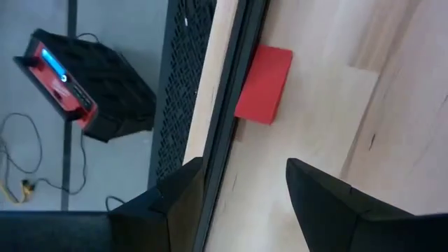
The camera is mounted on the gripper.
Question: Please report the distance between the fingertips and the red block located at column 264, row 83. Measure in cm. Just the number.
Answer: 9.3

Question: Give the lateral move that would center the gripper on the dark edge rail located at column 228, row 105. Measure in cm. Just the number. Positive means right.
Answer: -0.8

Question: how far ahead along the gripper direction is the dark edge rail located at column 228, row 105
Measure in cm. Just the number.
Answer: 9.1

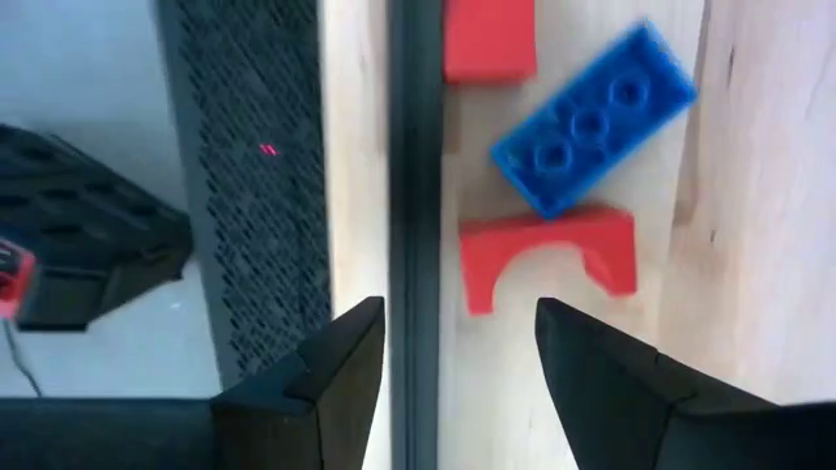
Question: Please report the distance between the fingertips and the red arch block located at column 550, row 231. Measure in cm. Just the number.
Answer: 5.6

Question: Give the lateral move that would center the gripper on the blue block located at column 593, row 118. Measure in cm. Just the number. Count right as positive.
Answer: 5.0

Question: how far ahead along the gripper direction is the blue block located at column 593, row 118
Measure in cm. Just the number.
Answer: 5.7

